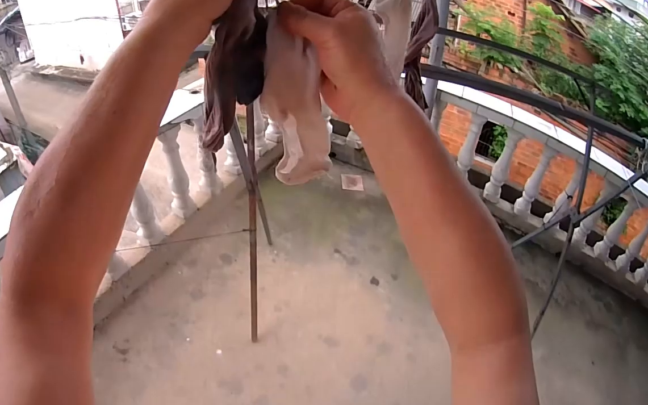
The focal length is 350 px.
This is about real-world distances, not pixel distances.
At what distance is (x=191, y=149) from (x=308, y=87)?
61.81 inches

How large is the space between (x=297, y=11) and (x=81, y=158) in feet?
0.623

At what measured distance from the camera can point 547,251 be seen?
2.299 m

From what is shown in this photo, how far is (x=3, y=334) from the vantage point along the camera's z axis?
0.133 metres

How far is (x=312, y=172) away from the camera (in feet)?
1.140

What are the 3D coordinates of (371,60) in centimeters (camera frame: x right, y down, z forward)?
(4.0, -10.3, 24.2)

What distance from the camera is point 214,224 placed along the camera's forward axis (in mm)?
1872

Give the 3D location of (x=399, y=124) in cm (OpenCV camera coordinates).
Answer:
(5.7, -5.7, 25.0)

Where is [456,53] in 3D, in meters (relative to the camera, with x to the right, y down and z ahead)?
(2.560, -2.650, 5.667)

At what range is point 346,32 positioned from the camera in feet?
0.769

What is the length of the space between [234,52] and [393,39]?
0.180 m

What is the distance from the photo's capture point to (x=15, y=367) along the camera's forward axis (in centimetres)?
12.5

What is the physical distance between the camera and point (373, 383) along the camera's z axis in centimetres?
142.0

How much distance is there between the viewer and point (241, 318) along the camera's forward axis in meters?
1.534

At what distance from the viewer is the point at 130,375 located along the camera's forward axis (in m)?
1.233
